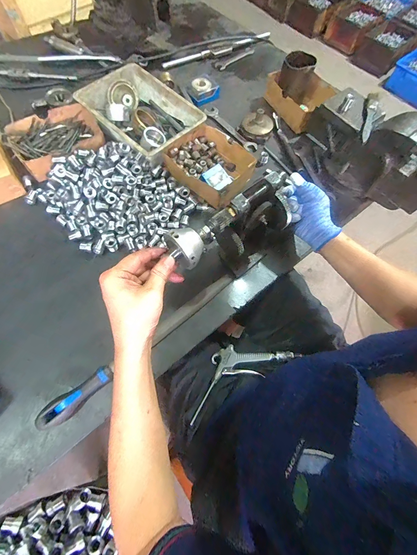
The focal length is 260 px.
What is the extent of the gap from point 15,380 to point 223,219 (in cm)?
39.6

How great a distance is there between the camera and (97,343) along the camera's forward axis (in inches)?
16.66

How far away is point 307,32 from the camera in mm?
2064

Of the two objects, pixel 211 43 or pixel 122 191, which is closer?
pixel 122 191

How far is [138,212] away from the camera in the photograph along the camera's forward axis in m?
0.508

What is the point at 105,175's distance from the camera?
20.18 inches

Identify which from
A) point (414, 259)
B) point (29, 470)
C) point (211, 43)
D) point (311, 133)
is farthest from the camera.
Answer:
point (414, 259)

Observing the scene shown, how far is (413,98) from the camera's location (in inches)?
72.11

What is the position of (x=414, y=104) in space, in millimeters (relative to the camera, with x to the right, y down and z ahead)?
(1465, -1236, 1867)

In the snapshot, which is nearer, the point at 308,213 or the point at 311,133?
the point at 308,213

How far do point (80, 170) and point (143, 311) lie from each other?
1.317 ft

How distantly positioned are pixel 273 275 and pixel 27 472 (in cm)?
48.4

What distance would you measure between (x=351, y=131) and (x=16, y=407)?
2.522 ft

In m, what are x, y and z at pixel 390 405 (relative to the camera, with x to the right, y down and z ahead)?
(0.134, 0.095, 0.193)

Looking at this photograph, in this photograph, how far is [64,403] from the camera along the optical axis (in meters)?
0.377

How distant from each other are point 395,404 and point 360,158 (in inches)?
20.62

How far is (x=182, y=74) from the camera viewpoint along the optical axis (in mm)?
711

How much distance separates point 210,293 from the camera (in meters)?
0.458

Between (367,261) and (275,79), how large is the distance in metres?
0.517

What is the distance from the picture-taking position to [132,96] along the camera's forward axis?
0.629 meters

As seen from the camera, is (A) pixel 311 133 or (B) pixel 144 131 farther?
(A) pixel 311 133

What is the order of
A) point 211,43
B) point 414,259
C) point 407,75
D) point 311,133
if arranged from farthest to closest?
point 407,75, point 414,259, point 211,43, point 311,133

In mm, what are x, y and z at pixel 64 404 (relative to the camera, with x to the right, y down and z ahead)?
(-207, 183, 376)
